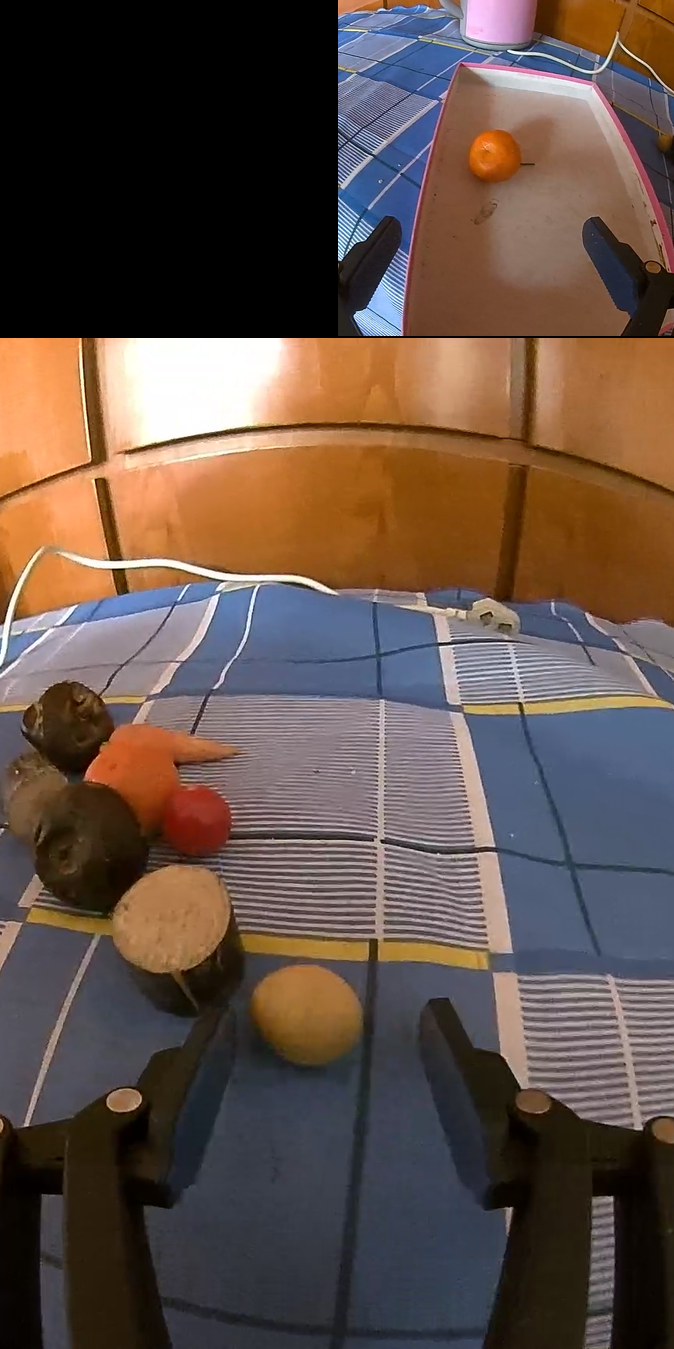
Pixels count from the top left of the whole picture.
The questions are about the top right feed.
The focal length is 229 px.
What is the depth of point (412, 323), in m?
0.105
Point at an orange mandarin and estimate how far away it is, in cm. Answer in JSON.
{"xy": [494, 155], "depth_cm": 16.8}
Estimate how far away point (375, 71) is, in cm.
31.3
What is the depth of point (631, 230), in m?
0.166
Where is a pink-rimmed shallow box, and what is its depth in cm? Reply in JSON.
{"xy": [567, 165], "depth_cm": 21.0}
